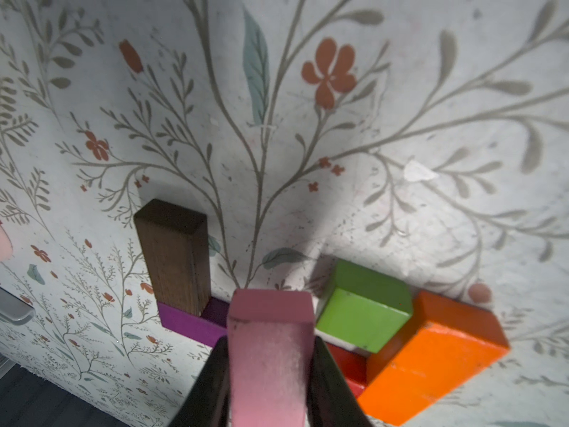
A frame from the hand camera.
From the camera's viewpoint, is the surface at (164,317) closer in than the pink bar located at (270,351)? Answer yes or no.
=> no
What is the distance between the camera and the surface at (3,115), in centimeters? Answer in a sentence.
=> The distance between the lens and the surface at (3,115) is 11.0 cm.
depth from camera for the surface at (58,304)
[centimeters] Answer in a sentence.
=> The surface at (58,304) is at a depth of 22.8 cm.
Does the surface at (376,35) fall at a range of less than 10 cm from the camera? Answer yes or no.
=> yes
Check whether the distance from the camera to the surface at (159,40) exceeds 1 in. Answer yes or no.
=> yes
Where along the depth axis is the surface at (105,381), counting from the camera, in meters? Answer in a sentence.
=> The camera is separated from the surface at (105,381) by 0.342 m.
